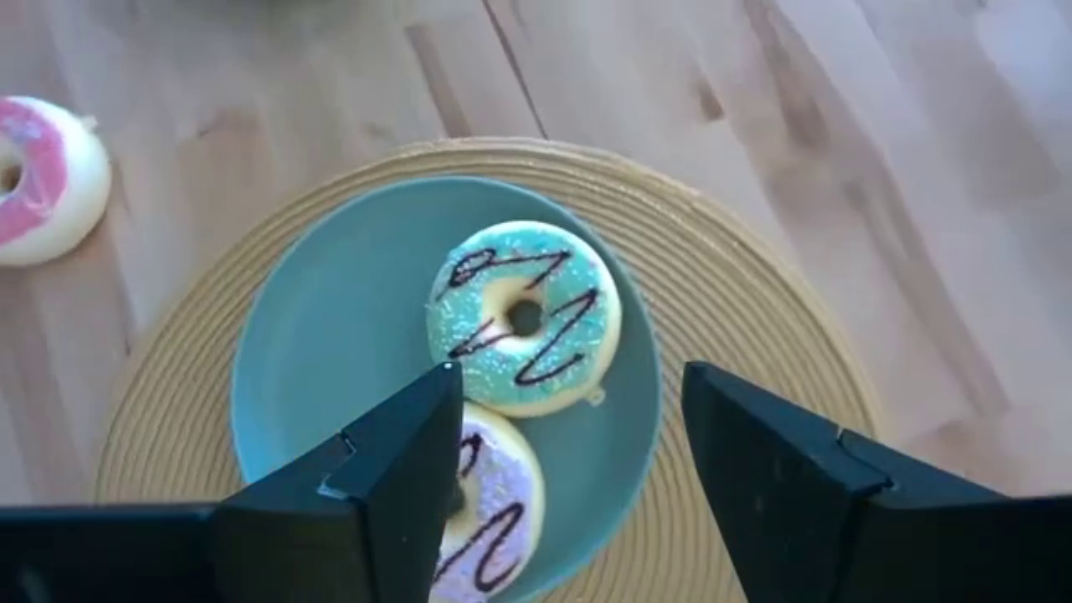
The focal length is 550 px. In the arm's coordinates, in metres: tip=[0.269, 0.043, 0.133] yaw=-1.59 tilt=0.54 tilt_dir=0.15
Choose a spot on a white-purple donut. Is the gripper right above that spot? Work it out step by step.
White-purple donut: pixel (493, 530)
Going straight down, the gripper lands at: (587, 396)
Error right in the image ≈ -0.036 m
Error up in the image ≈ -0.051 m
Image right, in the arm's axes = (cos(yaw), sin(yaw)) = (cos(-1.59), sin(-1.59)) = (-0.019, -1.000)
Image up, in the arm's axes = (-sin(yaw), cos(yaw)) = (1.000, -0.019)
Move = error right · image right + error up · image up = -0.036 · (-0.019, -1.000) + (-0.051) · (1.000, -0.019) = (-0.050, 0.037) m
Goal = tip + move = (0.269, 0.043) + (-0.050, 0.037) = (0.219, 0.080) m
Length of the move = √((-0.050)² + 0.037²) = 0.062 m
Lined up (within 0.02 m)? 0.062 ≥ 0.02, so no
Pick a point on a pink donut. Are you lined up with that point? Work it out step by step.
Pink donut: pixel (54, 158)
Going straight down, the gripper lands at: (587, 396)
Error right in the image ≈ -0.244 m
Error up in the image ≈ 0.107 m
Image right, in the arm's axes = (cos(yaw), sin(yaw)) = (cos(-1.59), sin(-1.59)) = (-0.019, -1.000)
Image up, in the arm's axes = (-sin(yaw), cos(yaw)) = (1.000, -0.019)
Move = error right · image right + error up · image up = -0.244 · (-0.019, -1.000) + 0.107 · (1.000, -0.019) = (0.112, 0.242) m
Goal = tip + move = (0.269, 0.043) + (0.112, 0.242) = (0.381, 0.285) m
Length of the move = √(0.112² + 0.242²) = 0.267 m
Lined up (within 0.02 m)? 0.267 ≥ 0.02, so no
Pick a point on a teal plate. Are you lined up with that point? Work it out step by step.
Teal plate: pixel (332, 344)
Going straight down, the gripper lands at: (587, 396)
Error right in the image ≈ -0.116 m
Error up in the image ≈ 0.023 m
Image right, in the arm's axes = (cos(yaw), sin(yaw)) = (cos(-1.59), sin(-1.59)) = (-0.019, -1.000)
Image up, in the arm's axes = (-sin(yaw), cos(yaw)) = (1.000, -0.019)
Move = error right · image right + error up · image up = -0.116 · (-0.019, -1.000) + 0.023 · (1.000, -0.019) = (0.025, 0.116) m
Goal = tip + move = (0.269, 0.043) + (0.025, 0.116) = (0.294, 0.159) m
Length of the move = √(0.025² + 0.116²) = 0.119 m
Lined up (within 0.02 m)? 0.119 ≥ 0.02, so no
